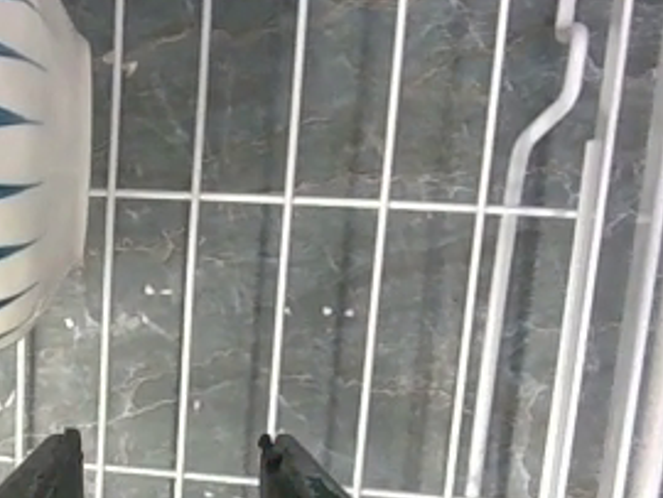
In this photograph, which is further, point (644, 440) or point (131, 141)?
point (131, 141)

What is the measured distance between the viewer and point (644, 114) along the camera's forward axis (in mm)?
317

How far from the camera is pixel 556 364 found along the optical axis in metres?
0.323

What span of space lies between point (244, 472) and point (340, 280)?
0.245 ft

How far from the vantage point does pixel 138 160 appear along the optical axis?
0.323m

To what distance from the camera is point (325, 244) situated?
0.323m

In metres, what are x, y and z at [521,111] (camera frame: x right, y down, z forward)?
(0.058, -0.042, 0.318)

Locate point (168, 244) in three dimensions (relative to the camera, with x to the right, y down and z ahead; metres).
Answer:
(-0.056, -0.002, 0.325)

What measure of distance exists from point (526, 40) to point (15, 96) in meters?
0.178

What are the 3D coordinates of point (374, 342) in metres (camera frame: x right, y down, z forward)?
(0.014, 0.031, 0.325)

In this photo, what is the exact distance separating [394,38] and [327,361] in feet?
0.348

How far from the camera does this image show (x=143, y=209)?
32.4 cm

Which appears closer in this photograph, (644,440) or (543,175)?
(644,440)

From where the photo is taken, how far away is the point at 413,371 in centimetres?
32.5

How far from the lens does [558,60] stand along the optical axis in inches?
12.46

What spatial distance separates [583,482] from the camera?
0.325 metres

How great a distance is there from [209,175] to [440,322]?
9.0 cm

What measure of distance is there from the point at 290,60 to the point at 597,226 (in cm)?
10.9

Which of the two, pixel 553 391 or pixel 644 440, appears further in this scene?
pixel 553 391

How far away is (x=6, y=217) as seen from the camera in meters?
0.192

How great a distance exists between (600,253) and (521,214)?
30 mm
